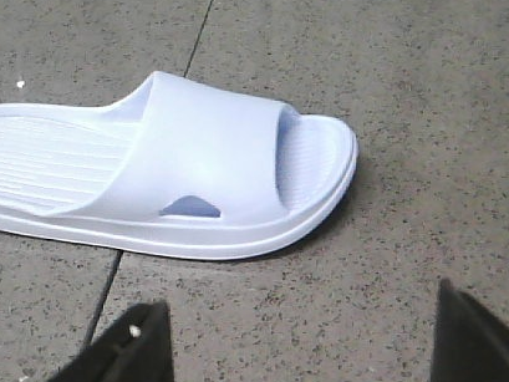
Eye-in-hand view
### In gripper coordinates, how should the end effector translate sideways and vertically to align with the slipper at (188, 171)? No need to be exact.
left: 6 centimeters, down: 4 centimeters

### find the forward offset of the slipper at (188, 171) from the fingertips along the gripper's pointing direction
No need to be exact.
20 centimeters

